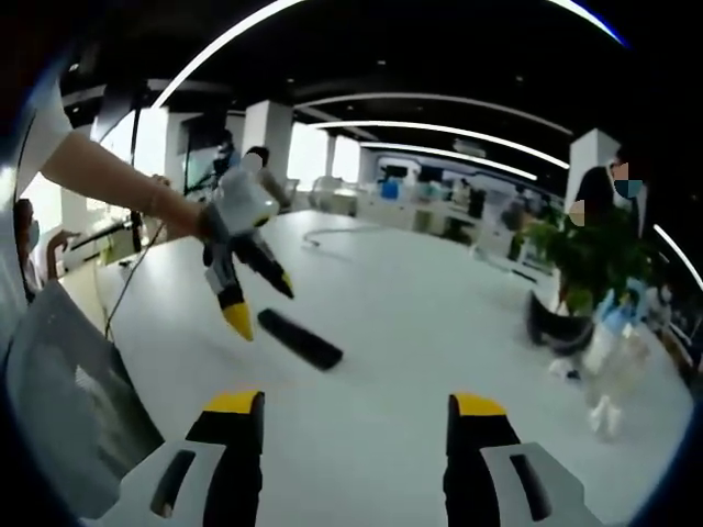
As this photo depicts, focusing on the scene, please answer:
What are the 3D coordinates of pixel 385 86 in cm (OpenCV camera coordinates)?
(47.6, -284.0, 243.9)

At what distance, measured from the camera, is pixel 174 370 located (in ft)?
0.72

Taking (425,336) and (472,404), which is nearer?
(472,404)

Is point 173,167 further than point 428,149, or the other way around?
point 428,149

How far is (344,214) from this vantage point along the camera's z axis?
9.496 ft

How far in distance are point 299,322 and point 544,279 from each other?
0.95 meters

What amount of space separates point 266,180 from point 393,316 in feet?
6.82

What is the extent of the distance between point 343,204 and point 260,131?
1.87 meters

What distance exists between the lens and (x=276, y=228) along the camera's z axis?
874 mm

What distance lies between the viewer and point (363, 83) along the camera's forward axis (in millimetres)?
2433

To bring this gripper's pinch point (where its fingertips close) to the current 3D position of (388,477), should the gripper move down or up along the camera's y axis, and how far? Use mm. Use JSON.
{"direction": "down", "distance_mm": 119}

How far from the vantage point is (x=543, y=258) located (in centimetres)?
40.5

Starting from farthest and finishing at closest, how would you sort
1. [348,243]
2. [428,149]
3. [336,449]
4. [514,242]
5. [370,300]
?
[428,149]
[514,242]
[348,243]
[370,300]
[336,449]

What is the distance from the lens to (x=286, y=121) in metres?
3.06

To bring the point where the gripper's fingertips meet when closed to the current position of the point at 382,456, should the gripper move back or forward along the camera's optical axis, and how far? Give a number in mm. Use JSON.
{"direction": "forward", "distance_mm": 47}

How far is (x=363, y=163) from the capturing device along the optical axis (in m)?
4.98

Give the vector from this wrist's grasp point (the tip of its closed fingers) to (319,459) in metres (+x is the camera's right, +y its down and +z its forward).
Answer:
(-0.041, 0.105, 0.039)

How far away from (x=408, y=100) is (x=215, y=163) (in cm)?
307.0

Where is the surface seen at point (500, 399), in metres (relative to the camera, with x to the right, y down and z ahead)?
(0.196, 0.154, 0.235)

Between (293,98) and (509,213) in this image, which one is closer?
(509,213)

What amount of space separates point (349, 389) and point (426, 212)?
9.692ft

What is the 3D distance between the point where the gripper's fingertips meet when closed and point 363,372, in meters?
0.16

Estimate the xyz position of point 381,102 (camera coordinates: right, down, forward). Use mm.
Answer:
(514, -3117, 3112)

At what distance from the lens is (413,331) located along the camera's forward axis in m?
0.37

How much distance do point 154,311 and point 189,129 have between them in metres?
1.91

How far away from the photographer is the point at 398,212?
255.8cm

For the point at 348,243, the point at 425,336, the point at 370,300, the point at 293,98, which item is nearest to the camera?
the point at 425,336
